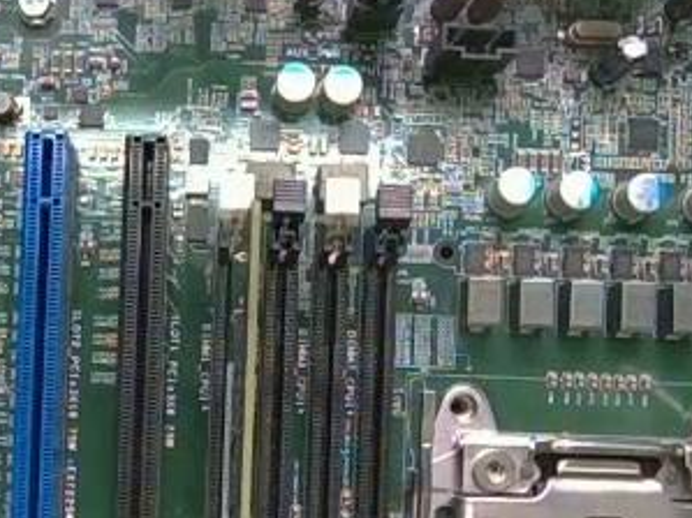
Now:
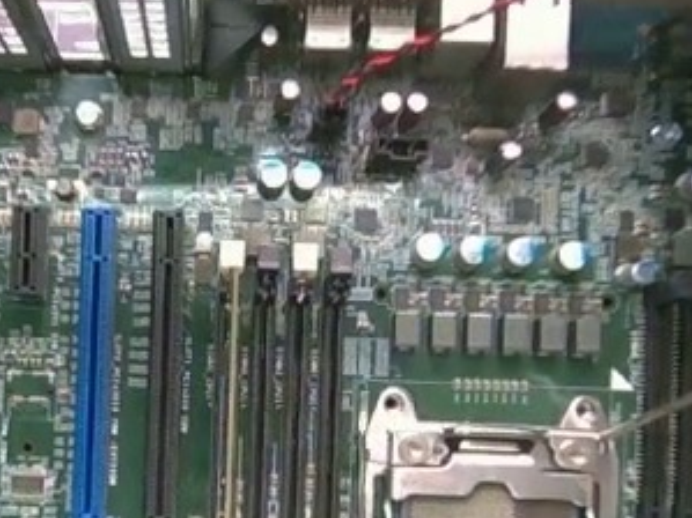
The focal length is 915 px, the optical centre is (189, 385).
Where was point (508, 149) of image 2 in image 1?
[629, 45]
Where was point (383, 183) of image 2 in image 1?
[447, 100]
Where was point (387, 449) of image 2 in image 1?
[455, 471]
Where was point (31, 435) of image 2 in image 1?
out of view
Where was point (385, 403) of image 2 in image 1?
[451, 406]
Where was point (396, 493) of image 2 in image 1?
out of view
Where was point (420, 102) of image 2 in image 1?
out of view
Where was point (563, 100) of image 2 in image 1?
out of view
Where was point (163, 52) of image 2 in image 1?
out of view
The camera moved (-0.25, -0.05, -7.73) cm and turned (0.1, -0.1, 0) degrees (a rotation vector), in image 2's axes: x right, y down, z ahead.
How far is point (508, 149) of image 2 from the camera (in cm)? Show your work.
In image 1: (629, 45)
Lens distortion: small
Corrected for the turn = (629, 45) rotated by (-0.1, 0.1, 0) degrees = (631, 47)
Disparity in x = 631 - 508 = 123 px
Pixels from centre = 631 - 189 = 442 px
Depth = (focal length * move right - pixels from centre * move ahead) / disparity = (915 * (-0.25) - 442 * (-7.73)) / 123 = (-228.75 - (-3416.66)) / 123 = 3187.91 / 123 = 25.9 cm
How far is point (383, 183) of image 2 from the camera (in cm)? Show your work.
In image 1: (447, 100)
Lens distortion: small
Corrected for the turn = (447, 100) rotated by (-0.1, 0.1, 0) degrees = (449, 102)
Disparity in y = 102 - 183 = -81 px
Pixels from centre = 102 - 385 = -283 px
Depth = (focal length * move down - pixels from centre * move ahead) / disparity = (915 * (-0.05) - (-283) * (-7.73)) / (-81) = (-45.75 - 2187.59) / (-81) = -2233.34 / (-81) = 27.6 cm
